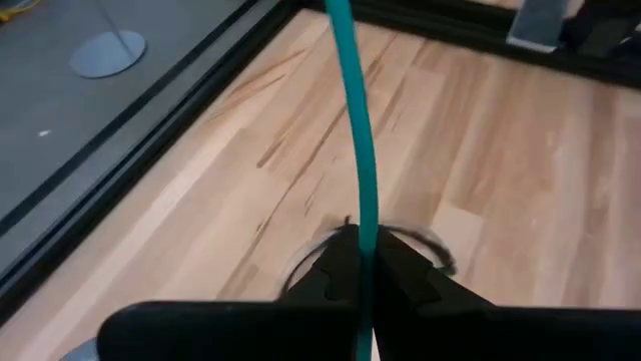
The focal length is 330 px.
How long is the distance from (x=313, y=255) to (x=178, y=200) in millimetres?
142

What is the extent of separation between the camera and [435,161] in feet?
1.033

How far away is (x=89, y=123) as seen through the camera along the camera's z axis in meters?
1.508

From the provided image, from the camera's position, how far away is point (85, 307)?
260 mm

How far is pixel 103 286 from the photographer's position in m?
0.268

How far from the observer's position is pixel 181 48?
1785 millimetres

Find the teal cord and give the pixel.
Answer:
[358, 140]

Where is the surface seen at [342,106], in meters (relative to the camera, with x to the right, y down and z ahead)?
(0.021, -0.086, 0.361)

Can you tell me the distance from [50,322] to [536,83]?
520mm

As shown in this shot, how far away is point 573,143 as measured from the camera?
0.316 meters

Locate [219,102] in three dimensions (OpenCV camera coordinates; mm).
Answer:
(-120, -94, 376)

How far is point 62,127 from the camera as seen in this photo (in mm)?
1506

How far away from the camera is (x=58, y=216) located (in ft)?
0.927

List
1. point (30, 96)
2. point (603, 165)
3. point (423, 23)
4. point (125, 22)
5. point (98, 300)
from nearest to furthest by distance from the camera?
1. point (98, 300)
2. point (603, 165)
3. point (423, 23)
4. point (30, 96)
5. point (125, 22)

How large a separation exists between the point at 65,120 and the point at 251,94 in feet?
5.368

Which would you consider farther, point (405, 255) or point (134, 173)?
point (134, 173)

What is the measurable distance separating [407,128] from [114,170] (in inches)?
11.55

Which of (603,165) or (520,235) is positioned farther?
(603,165)
